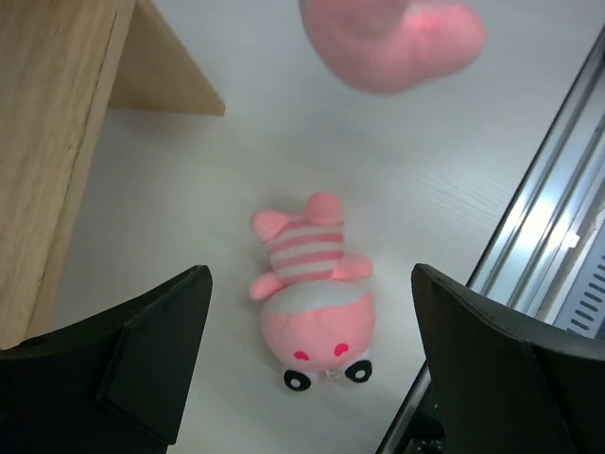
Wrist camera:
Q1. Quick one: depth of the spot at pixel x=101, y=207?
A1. Roughly 19.6 in.

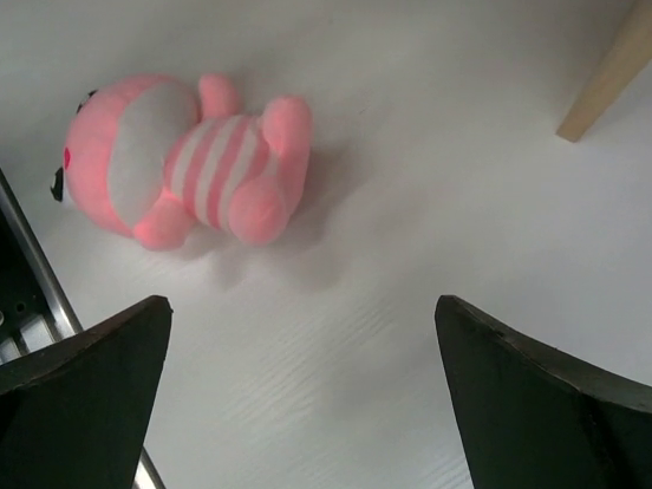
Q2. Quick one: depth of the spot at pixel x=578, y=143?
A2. Roughly 12.8 in.

